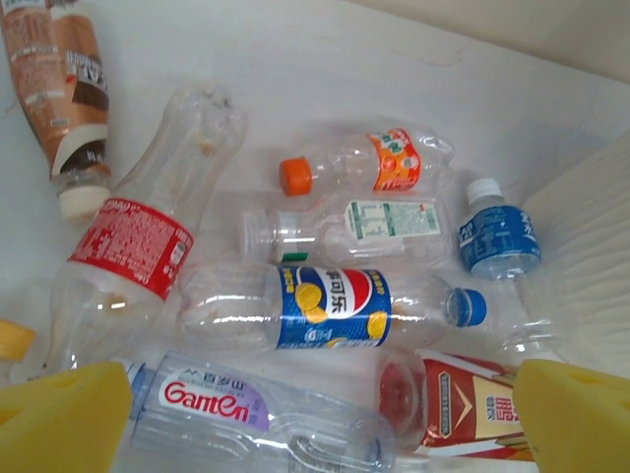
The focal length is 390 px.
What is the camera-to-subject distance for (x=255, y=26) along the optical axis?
1.304 feet

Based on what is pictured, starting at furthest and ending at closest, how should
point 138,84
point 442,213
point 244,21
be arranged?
point 244,21, point 138,84, point 442,213

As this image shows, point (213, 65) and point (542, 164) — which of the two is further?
point (542, 164)

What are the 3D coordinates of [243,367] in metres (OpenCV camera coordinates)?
(-0.051, 0.093, 0.275)

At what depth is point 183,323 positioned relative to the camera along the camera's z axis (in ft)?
0.77

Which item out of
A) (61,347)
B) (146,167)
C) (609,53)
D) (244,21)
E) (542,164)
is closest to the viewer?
(61,347)

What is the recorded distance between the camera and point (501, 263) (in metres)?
0.32

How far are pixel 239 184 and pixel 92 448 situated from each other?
0.26m

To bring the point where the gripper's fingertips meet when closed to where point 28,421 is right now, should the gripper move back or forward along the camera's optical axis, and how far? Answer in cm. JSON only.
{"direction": "back", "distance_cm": 2.9}

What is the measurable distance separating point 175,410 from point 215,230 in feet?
0.46

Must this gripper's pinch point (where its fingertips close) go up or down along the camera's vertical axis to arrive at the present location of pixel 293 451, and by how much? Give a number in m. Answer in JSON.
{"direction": "down", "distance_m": 0.095}

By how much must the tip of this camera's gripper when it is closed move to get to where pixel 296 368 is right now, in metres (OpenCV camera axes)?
(-0.016, 0.063, 0.193)

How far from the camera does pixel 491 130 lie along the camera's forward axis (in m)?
0.46

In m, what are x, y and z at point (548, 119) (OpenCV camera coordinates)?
(0.303, -0.151, 0.499)

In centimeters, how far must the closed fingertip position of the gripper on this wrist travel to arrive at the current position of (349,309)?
16.2

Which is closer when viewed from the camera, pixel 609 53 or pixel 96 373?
pixel 96 373

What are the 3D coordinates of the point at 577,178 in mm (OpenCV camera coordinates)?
(217, -47, 318)

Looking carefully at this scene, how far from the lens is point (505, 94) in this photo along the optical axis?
0.49 metres

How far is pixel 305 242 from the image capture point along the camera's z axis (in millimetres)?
282

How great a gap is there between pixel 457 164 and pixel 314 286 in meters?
0.25

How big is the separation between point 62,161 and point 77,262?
0.08m

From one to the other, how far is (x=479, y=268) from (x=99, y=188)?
0.30 meters

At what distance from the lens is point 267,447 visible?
220 mm

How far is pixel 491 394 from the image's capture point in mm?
258

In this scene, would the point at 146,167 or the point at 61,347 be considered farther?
the point at 146,167

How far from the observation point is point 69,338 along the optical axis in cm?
21.2

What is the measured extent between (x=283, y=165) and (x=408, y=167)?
0.10 metres
